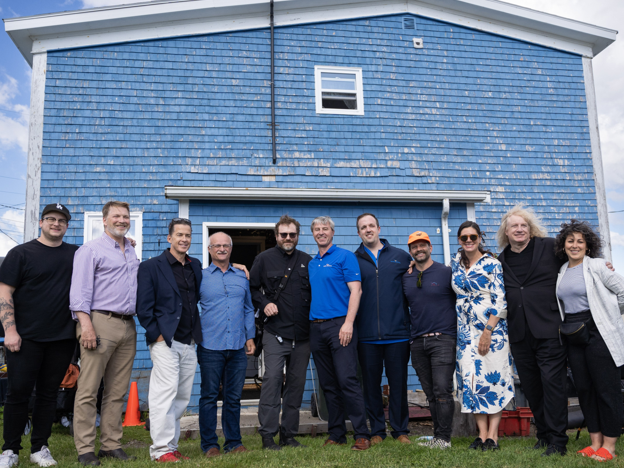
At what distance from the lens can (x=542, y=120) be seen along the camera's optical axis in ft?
30.3

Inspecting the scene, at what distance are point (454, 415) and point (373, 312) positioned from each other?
5.72 feet

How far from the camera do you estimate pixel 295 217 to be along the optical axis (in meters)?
7.75

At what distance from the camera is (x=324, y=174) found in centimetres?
839

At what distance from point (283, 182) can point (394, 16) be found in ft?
11.9

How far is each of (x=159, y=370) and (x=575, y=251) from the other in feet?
10.3

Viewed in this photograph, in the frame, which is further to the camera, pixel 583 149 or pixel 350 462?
pixel 583 149

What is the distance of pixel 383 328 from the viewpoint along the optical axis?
4.31 metres

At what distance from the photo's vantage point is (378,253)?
4546 mm

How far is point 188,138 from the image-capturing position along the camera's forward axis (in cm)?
827

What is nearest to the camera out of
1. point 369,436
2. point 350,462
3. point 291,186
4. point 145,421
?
point 350,462

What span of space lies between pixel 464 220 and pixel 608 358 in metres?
4.26

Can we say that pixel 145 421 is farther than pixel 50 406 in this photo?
Yes

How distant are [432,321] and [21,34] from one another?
754 cm

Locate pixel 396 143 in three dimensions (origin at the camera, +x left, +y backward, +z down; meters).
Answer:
(-1.37, -8.71, -1.46)

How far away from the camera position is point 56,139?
8.02m

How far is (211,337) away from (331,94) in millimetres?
5704

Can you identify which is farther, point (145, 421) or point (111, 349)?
point (145, 421)

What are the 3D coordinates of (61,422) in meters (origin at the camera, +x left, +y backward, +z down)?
(2.74, -6.00, 2.07)

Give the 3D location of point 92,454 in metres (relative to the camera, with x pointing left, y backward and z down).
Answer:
(1.51, -3.76, 1.52)

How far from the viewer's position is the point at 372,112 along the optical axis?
28.8ft

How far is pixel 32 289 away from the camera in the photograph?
379cm

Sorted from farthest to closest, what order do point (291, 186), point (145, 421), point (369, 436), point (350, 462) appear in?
point (291, 186)
point (145, 421)
point (369, 436)
point (350, 462)
